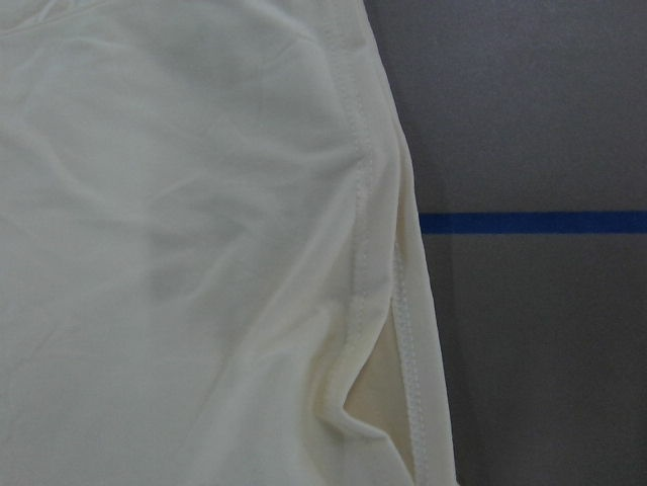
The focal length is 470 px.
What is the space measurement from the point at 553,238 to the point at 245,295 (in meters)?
0.14

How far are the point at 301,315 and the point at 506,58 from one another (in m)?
0.15

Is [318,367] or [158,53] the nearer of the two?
[318,367]

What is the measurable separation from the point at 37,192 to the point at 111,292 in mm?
68

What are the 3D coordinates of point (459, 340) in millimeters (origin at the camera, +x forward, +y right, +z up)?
(215, 62, -46)

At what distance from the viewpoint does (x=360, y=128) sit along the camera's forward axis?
21.5cm

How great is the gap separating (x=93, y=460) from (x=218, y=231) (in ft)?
0.43

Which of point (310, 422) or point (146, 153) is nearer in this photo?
point (310, 422)

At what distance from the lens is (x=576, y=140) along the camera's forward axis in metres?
0.21

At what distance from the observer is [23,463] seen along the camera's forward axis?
0.24 meters

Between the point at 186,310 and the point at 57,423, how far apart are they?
0.299 feet

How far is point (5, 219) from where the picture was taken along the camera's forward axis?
249 millimetres

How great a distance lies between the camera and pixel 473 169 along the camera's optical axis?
21.9 centimetres

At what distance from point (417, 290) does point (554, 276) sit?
0.06 meters

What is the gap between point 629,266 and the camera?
0.671ft

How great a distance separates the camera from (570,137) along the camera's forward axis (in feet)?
0.70

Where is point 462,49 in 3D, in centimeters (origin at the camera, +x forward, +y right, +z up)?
(22.3, 6.6, 9.2)

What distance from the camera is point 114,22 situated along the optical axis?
0.811ft

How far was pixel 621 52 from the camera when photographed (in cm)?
21.1

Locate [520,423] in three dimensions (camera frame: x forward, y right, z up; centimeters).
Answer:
(20.7, 8.7, -8.1)
